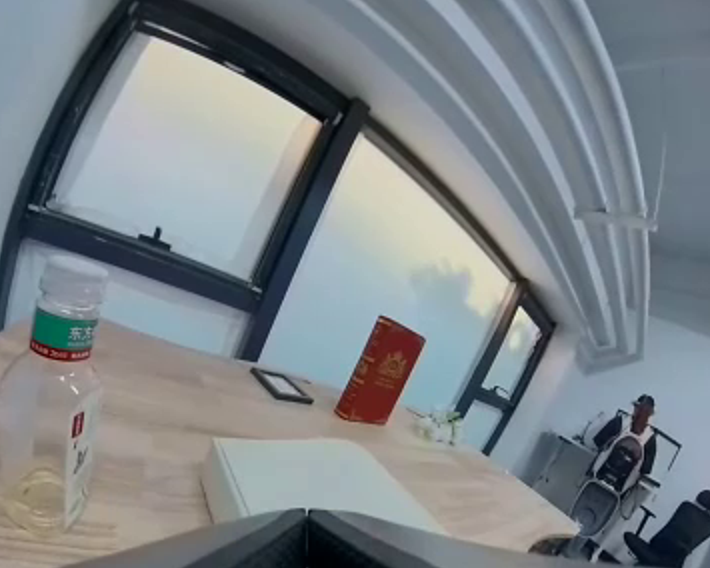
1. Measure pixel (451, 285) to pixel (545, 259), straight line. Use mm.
Looks like 581 mm.
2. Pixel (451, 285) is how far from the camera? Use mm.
Around 1755 mm.
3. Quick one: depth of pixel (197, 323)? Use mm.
It's about 1005 mm away.
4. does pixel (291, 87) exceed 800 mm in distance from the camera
yes
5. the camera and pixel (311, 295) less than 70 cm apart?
no
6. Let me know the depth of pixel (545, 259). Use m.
It's 1.697 m away.
